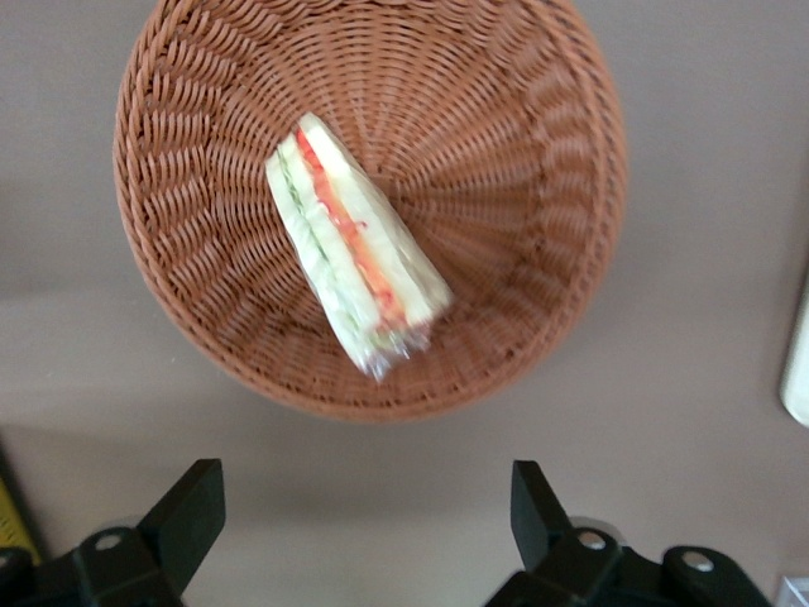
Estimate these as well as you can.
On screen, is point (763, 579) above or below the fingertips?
below
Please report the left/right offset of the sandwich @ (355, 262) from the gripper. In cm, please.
1.4 left
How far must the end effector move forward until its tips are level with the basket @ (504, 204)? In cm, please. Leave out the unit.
17.8
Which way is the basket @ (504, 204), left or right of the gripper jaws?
right
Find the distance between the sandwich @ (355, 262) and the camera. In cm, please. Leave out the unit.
24.8
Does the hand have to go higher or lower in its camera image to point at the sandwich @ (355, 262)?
up
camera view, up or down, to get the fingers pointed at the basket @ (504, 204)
up
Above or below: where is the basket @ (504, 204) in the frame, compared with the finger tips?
above
